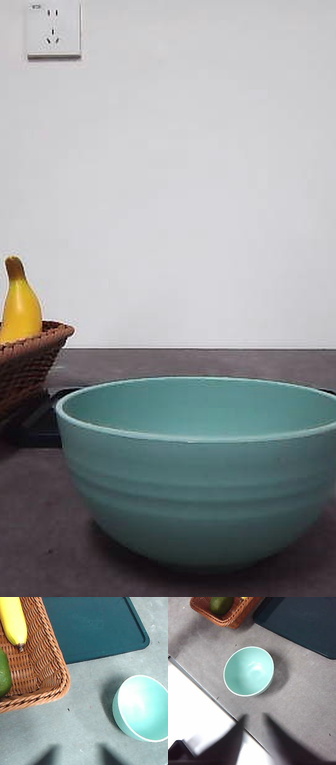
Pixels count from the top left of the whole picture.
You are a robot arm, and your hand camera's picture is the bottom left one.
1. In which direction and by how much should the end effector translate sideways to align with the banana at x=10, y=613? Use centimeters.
11.0 to the left
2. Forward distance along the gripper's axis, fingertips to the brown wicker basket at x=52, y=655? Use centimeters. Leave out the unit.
22.8
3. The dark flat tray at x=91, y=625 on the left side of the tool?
Nope
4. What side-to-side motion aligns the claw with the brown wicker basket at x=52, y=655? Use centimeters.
4.3 to the left
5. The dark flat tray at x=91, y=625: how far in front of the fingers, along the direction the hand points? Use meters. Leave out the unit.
0.372
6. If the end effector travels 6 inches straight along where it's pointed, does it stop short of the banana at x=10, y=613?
Yep
